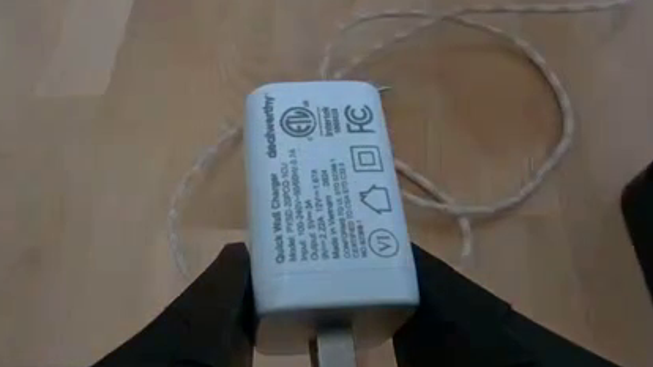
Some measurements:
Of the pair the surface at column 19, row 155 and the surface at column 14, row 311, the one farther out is the surface at column 19, row 155.
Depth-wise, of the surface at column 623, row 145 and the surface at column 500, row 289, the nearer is the surface at column 500, row 289.
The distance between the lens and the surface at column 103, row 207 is 9 in.
